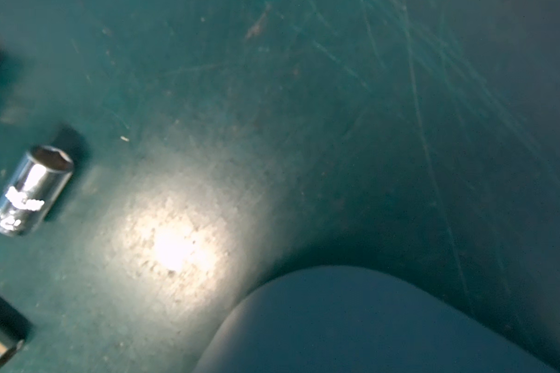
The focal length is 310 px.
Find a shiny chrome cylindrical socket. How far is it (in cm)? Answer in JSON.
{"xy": [40, 177], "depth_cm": 9.1}
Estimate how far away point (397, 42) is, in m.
0.08
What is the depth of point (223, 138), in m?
0.09
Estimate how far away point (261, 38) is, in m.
0.09
